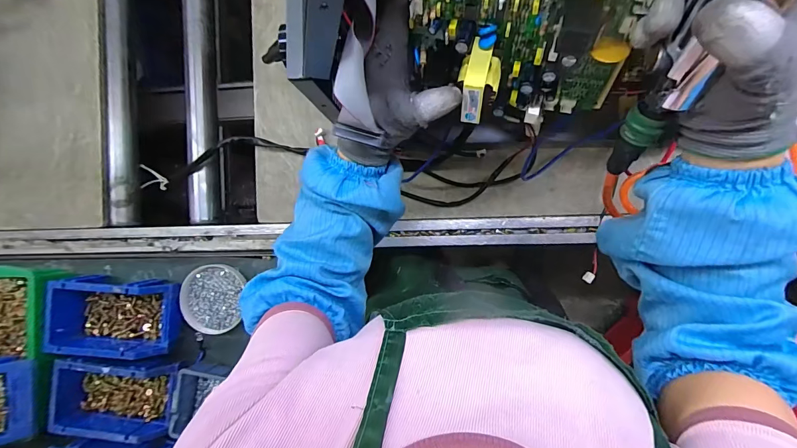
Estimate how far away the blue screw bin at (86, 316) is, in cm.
54.8
